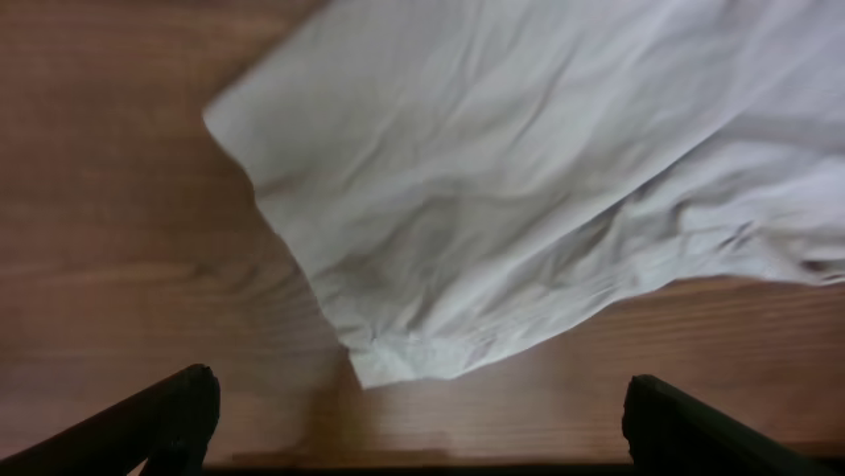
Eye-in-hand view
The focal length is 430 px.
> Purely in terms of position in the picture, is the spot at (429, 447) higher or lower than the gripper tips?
lower
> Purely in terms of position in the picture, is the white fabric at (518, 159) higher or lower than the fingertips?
higher
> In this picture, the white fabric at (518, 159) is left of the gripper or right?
right
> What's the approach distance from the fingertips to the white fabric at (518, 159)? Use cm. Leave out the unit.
21.1
